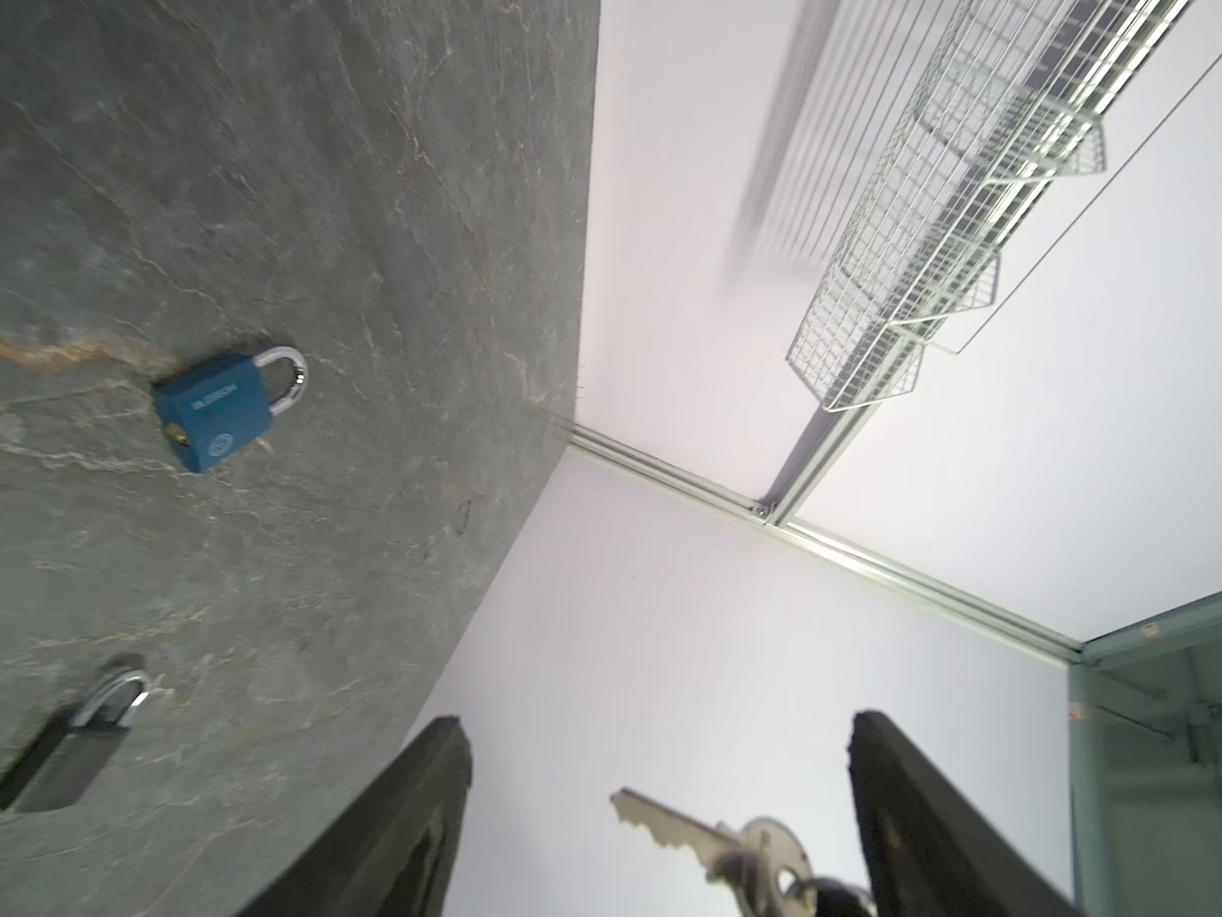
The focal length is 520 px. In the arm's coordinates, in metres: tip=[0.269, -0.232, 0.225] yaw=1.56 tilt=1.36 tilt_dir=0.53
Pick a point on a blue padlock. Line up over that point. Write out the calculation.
Blue padlock: pixel (224, 414)
Going straight down, the gripper lands: left of the picture
Error right in the picture: about 0.008 m
Error up in the picture: about -0.114 m
Picture right, in the arm's axes = (cos(yaw), sin(yaw)) = (cos(1.56), sin(1.56)) = (0.011, 1.000)
Picture up, in the arm's axes = (-sin(yaw), cos(yaw)) = (-1.000, 0.011)
Move = error right * picture right + error up * picture up = 0.008 * (0.011, 1.000) + (-0.114) * (-1.000, 0.011) = (0.114, 0.007) m
Target = tip + move = (0.269, -0.232) + (0.114, 0.007) = (0.383, -0.225) m
Distance to move = sqrt(0.114^2 + 0.007^2) = 0.114 m
Lined up to begin with (within 0.02 m)? 0.114 >= 0.02, so no
